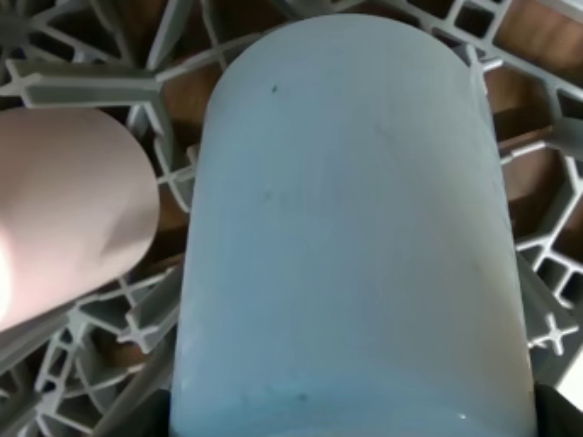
Q1. Work out which of the light blue cup at (345, 255) and the spot at pixel (113, 50) is closer to the camera.
A) the light blue cup at (345, 255)
B) the spot at pixel (113, 50)
A1. A

Q2. Distance, the spot at pixel (113, 50) to the light blue cup at (345, 255)?
A) 6.3 cm
B) 10.3 cm
C) 16.8 cm
A2. C

Q3. Looking at this photo, would you say the spot at pixel (342, 279) is nearer to the camera than the spot at pixel (28, 283)?
A) Yes
B) No
A3. A

Q4. Kindly provide the distance between the spot at pixel (549, 107) and the spot at pixel (43, 369).
A) 24.5 cm
B) 16.3 cm
A4. A

Q5. From this vantage point, how far off is the spot at pixel (549, 107)?
A) 12.4 cm
B) 7.4 cm
C) 20.9 cm
D) 4.4 cm
A5. C

Q6. Judge whether the spot at pixel (323, 414) lies more than 3 cm away from the camera.
A) Yes
B) No
A6. A

Q7. Tell me the distance from the viewpoint to the spot at pixel (87, 356).
A) 117.3 cm
B) 54.4 cm
C) 25.2 cm
D) 11.7 cm
A7. C

Q8. Could you check if the spot at pixel (43, 369) is closer to the camera than 40 cm?
A) No
B) Yes
A8. B

